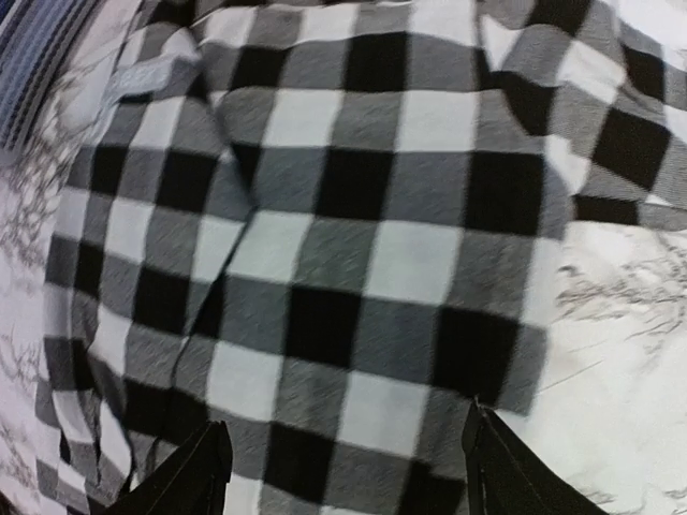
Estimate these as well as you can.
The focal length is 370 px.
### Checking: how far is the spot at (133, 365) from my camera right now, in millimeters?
198

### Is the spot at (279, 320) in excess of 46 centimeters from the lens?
No

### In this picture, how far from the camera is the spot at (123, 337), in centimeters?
20.2

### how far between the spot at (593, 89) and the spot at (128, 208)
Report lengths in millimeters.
288

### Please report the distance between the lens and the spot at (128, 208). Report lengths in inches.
8.3

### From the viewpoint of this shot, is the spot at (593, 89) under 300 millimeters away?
Yes

